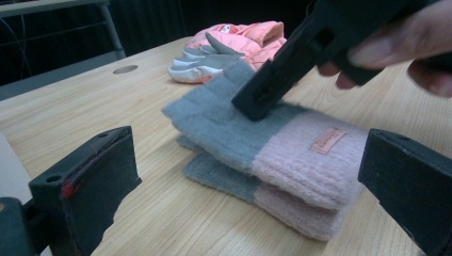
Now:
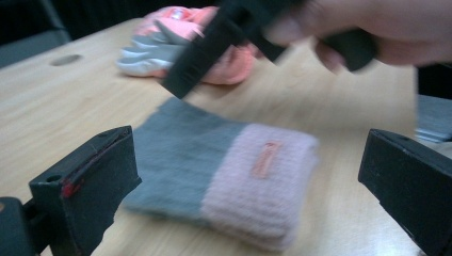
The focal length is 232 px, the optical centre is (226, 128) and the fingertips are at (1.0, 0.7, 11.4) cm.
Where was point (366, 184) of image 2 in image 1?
[423, 178]
